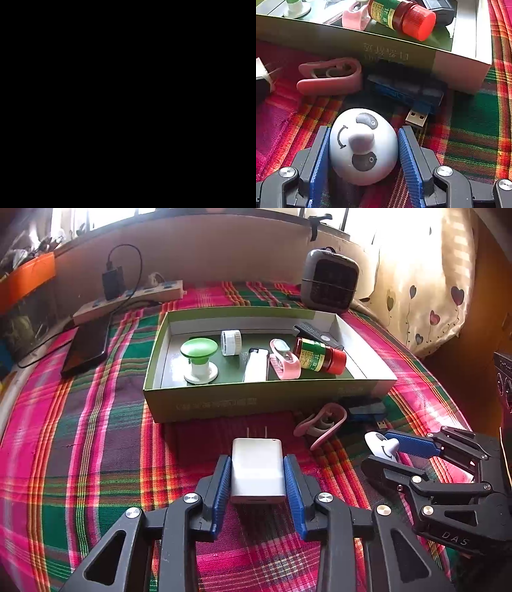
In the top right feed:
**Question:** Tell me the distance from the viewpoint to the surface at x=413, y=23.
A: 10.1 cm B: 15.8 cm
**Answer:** B

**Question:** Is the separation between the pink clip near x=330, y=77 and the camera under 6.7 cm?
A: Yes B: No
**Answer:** B

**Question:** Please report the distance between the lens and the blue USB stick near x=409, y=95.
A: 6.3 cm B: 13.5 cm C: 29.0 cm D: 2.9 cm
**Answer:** B

